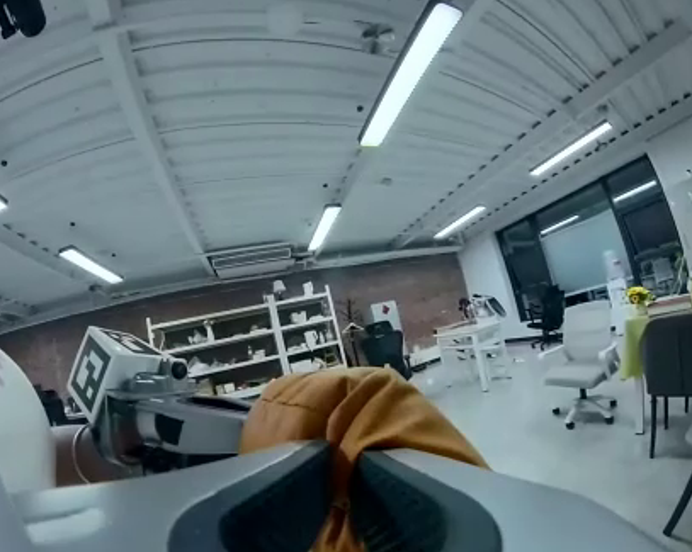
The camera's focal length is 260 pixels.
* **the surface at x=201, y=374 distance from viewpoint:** 3.512 m.
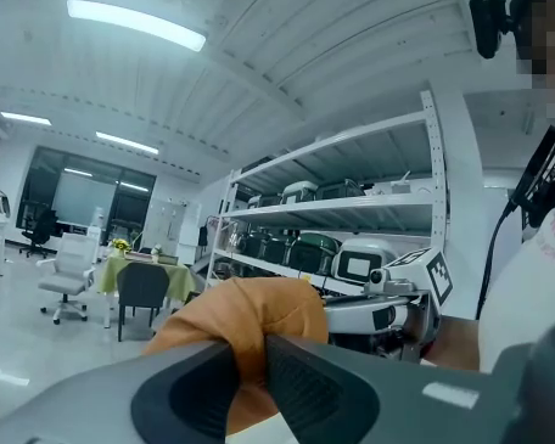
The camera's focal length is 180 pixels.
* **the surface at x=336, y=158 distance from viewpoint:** 1.351 m.
